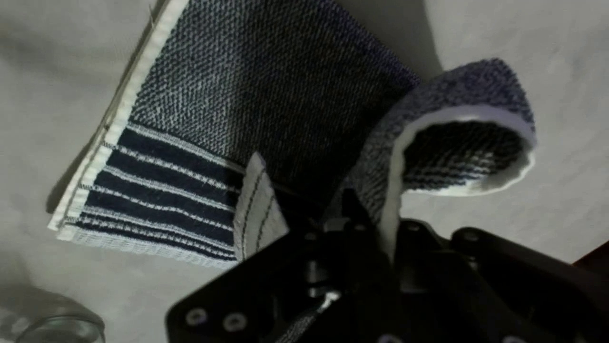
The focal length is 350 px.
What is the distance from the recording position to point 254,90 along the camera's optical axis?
0.777ft

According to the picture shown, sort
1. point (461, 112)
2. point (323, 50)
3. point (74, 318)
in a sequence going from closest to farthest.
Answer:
point (461, 112), point (323, 50), point (74, 318)

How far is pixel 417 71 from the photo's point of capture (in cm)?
28.0

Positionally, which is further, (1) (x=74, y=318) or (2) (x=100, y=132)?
(1) (x=74, y=318)

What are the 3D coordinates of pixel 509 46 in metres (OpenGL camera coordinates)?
(0.169, 0.104, -0.289)

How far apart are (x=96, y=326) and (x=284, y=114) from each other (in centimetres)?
30.2

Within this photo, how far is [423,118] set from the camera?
137 millimetres

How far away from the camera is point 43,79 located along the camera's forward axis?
0.692 feet

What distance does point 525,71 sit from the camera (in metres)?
0.311

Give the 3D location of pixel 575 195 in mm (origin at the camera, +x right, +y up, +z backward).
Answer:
(366, -30, -473)

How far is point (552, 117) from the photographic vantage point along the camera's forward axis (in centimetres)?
36.0

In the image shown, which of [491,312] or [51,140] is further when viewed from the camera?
[51,140]

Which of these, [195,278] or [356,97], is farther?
[195,278]

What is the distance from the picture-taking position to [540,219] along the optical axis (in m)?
0.491

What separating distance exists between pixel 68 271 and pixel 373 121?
11.60 inches

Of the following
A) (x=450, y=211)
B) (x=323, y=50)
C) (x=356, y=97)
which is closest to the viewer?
(x=323, y=50)

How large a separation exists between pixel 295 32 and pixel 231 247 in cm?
20.1

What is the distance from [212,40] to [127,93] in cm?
6.2

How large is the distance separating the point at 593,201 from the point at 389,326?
1.893 feet

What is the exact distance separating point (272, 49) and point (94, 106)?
0.399 feet

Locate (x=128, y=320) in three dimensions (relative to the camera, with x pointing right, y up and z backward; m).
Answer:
(-0.190, -0.159, -0.376)

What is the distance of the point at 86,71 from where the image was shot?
213 mm

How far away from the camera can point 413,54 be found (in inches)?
10.56
